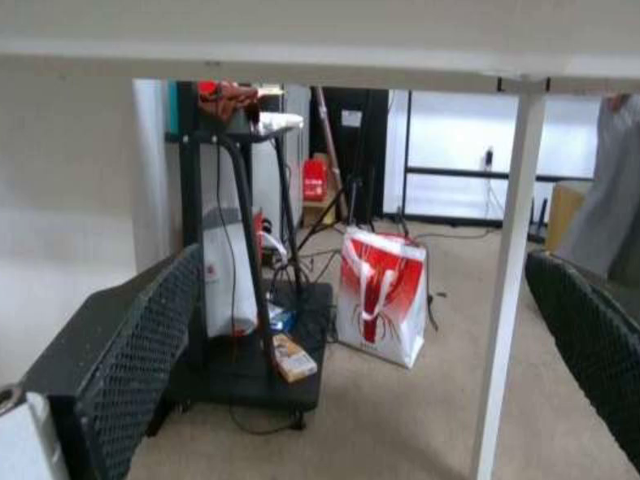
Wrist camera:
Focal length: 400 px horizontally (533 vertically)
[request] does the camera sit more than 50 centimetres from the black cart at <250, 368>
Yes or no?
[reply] yes
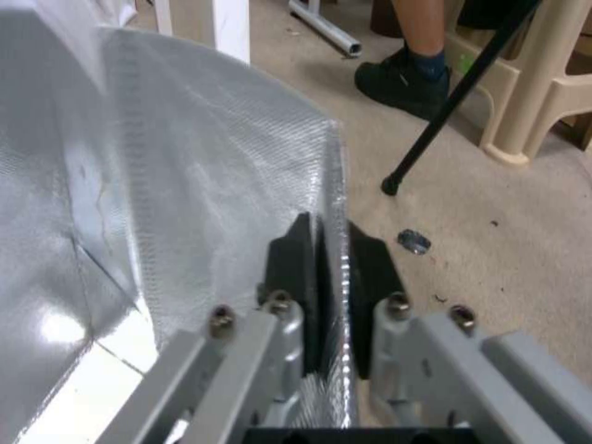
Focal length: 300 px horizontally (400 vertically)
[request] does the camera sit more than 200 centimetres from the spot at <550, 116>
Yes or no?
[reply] no
